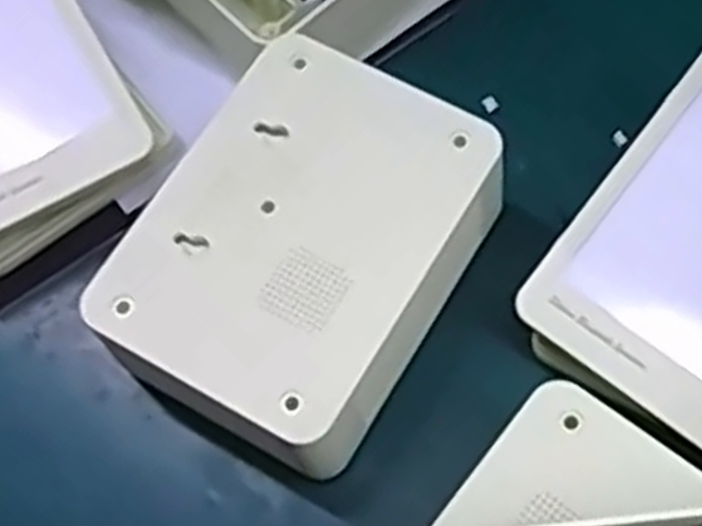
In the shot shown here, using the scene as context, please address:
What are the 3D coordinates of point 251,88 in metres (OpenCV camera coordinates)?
(-0.038, -0.066, 0.390)

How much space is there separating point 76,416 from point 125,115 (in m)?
0.121

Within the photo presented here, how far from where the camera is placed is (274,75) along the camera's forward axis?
15.34 inches

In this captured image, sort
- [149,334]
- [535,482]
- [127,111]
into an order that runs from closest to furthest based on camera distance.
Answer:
[535,482], [149,334], [127,111]

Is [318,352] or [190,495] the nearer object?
[318,352]

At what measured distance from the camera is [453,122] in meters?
0.374

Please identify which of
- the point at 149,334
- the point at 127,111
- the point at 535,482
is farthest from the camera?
the point at 127,111

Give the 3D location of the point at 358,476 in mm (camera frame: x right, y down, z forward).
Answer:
(3, 81, 381)

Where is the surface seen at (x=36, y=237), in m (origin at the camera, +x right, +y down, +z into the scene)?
(-0.130, -0.010, 0.429)

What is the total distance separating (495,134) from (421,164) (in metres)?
0.030

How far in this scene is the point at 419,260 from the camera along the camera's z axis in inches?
13.89

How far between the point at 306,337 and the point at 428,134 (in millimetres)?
90

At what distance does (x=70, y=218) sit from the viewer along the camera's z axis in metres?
0.430

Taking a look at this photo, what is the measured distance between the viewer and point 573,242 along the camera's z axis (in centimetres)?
37.3

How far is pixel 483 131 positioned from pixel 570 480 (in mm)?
131

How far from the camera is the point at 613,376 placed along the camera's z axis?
0.359 meters

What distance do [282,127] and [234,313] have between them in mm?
75

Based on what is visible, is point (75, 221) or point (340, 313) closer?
point (340, 313)

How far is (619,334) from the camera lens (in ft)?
1.184

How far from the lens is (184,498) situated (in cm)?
39.1

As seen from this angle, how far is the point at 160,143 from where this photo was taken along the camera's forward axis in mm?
432

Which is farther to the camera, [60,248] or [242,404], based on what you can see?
[60,248]

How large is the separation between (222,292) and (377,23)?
15.7cm
